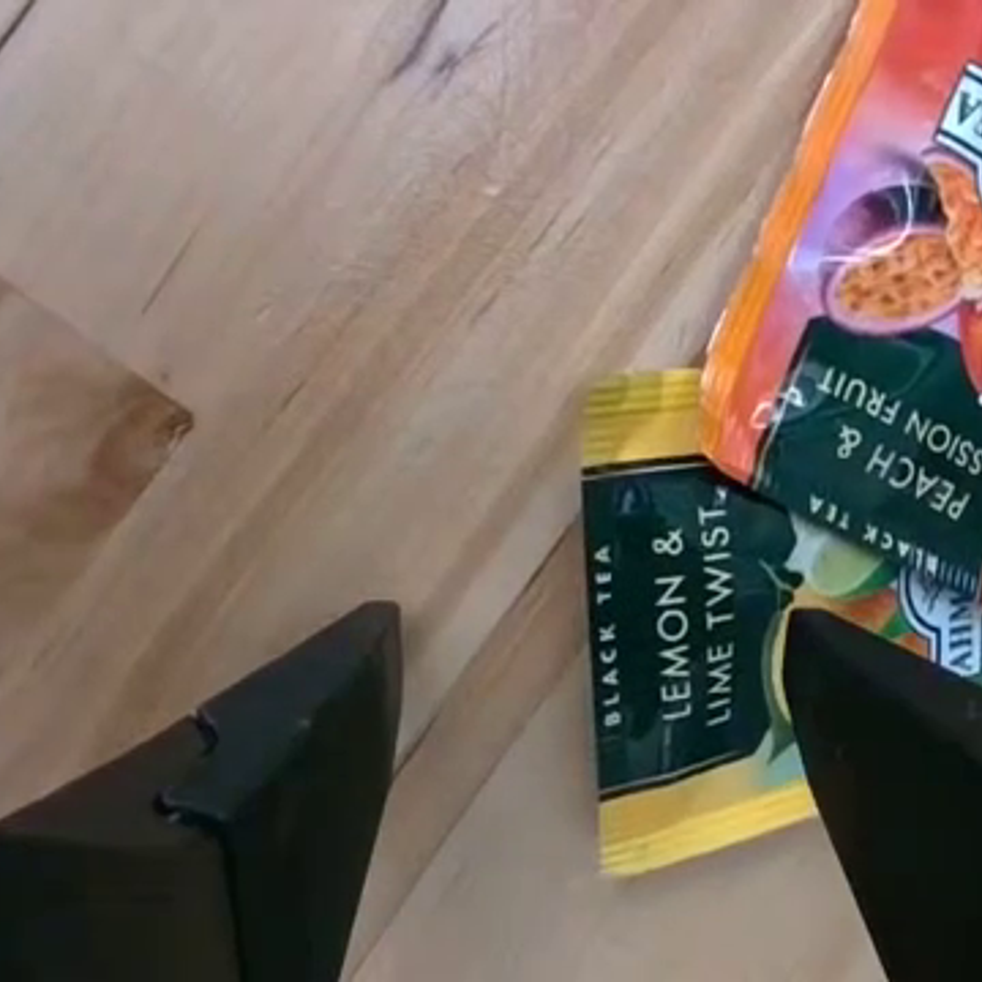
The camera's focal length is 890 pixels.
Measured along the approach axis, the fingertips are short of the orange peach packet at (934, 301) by 2.1 cm.
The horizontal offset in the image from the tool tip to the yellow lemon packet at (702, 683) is 1.2 cm right.
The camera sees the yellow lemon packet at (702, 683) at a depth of 11.4 cm.
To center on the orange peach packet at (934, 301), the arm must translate right.
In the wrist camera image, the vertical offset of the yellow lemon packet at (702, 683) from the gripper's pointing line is 0.6 cm down.
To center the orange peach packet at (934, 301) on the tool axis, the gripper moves 4.3 cm right and 4.0 cm up.
